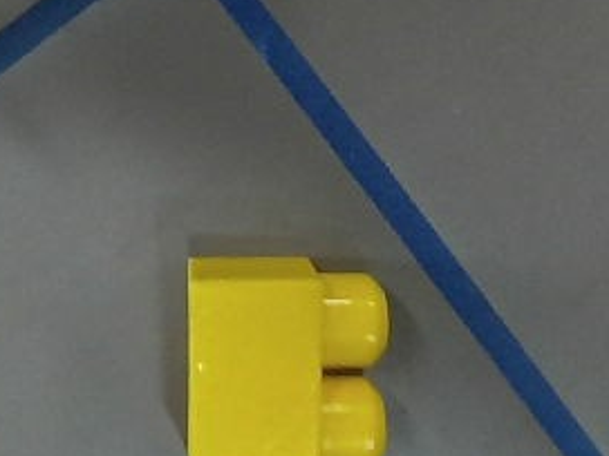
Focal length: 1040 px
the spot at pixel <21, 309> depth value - 31.0 centimeters.
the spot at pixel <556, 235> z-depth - 32.7 centimeters.
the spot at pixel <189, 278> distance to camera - 31.5 centimeters.
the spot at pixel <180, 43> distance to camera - 30.2 centimeters.
